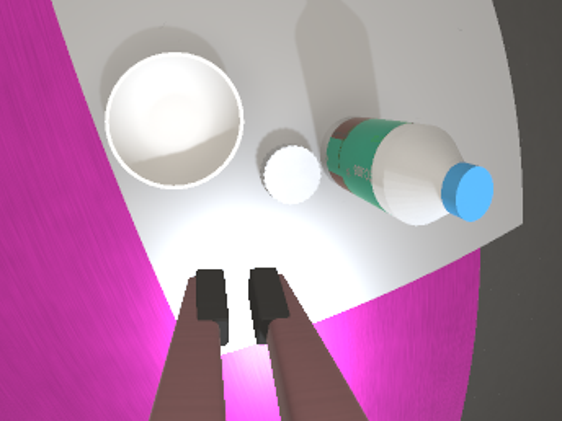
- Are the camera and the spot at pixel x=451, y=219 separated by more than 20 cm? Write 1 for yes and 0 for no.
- 1
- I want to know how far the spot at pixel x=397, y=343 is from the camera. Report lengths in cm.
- About 41.5 cm
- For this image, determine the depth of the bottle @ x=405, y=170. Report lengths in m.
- About 0.211 m
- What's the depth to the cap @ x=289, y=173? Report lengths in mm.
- About 305 mm
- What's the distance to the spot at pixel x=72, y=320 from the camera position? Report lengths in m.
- About 0.307 m
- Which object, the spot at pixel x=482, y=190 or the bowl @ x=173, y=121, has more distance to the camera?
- The bowl @ x=173, y=121
